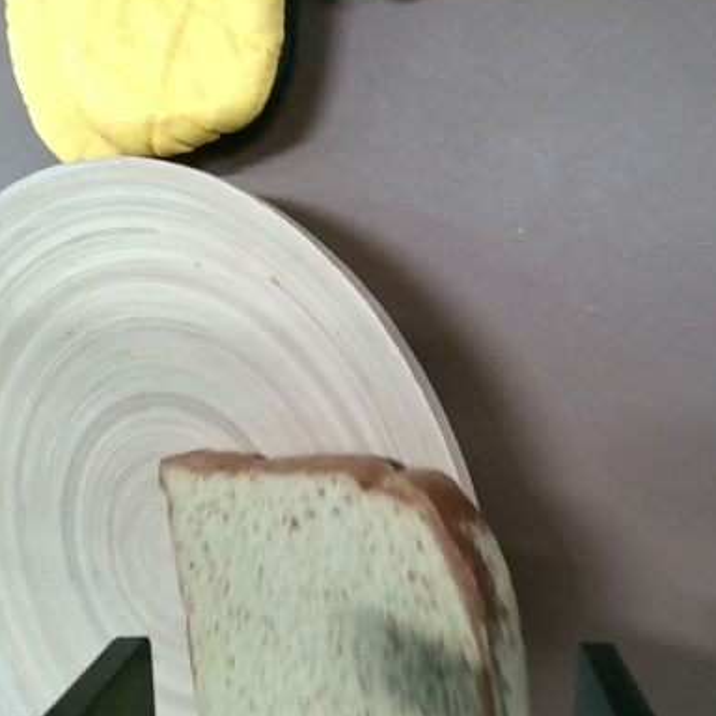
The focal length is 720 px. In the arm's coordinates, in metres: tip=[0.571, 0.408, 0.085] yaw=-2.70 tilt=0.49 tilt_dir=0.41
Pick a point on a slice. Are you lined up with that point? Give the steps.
Slice: pixel (349, 636)
Spot straight below the gripper: (418, 619)
Gap right in the image ≈ -0.026 m
Gap up in the image ≈ -0.012 m
Image right, in the arm's axes = (cos(yaw), sin(yaw)) = (cos(-2.70), sin(-2.70)) = (-0.904, -0.427)
Image up, in the arm's axes = (-sin(yaw), cos(yaw)) = (0.427, -0.904)
Move = gap right × image right + gap up × image up = -0.026 × (-0.904, -0.427) + (-0.012) × (0.427, -0.904) = (0.018, 0.022) m
Target = tip + move = (0.571, 0.408) + (0.018, 0.022) = (0.589, 0.430) m
Length of the move = √(0.018² + 0.022²) = 0.028 m
Lined up (within 0.02 m)? 0.028 ≥ 0.02, so no
